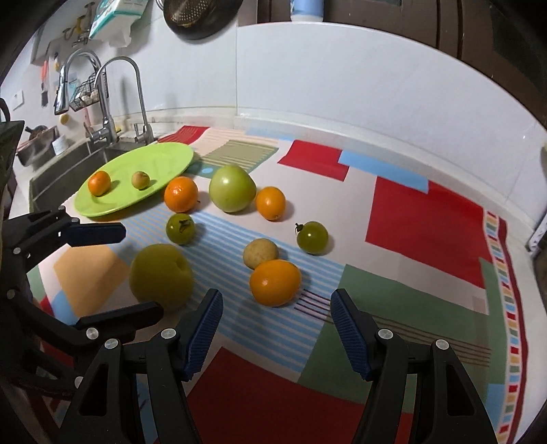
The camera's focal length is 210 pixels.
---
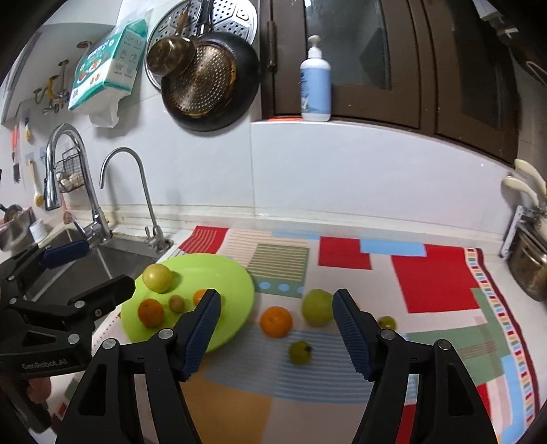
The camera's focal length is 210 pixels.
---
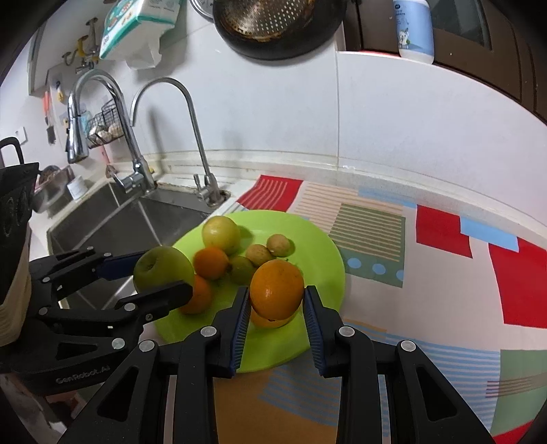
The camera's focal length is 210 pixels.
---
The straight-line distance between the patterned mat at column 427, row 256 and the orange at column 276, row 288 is 240 mm.
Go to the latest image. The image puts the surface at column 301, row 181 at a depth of 374 mm.
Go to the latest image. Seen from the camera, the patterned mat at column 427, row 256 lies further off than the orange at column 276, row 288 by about 127 mm.
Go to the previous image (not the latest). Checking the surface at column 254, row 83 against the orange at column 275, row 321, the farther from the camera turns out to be the surface at column 254, row 83.
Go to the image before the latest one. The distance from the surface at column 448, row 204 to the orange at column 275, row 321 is 447 mm.
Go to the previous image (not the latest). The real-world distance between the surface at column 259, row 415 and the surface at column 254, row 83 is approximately 501 mm.
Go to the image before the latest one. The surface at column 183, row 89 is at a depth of 315 mm.
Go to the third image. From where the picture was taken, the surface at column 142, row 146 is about 571 mm away.
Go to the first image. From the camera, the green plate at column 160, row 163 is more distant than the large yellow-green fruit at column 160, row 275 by 190 mm.
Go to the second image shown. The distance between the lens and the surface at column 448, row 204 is 362 mm.
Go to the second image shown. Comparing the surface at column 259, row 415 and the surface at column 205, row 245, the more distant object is the surface at column 205, row 245.
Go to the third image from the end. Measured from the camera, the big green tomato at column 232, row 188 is 198 mm away.
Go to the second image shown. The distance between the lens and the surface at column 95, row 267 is 407 mm.
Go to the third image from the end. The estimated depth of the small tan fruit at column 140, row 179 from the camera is 238 mm.
